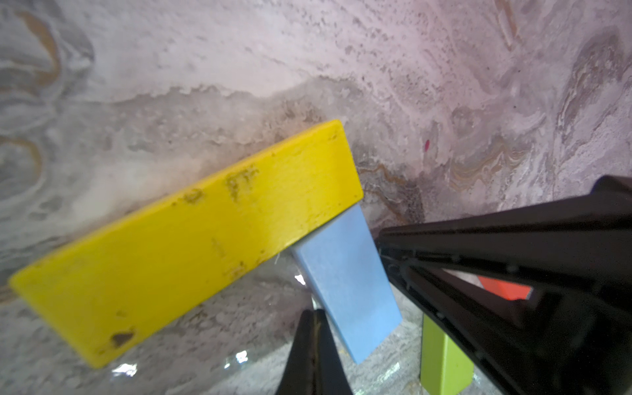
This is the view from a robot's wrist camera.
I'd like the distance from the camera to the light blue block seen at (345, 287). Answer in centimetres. 8.4 centimetres.
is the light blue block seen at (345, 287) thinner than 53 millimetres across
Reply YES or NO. YES.
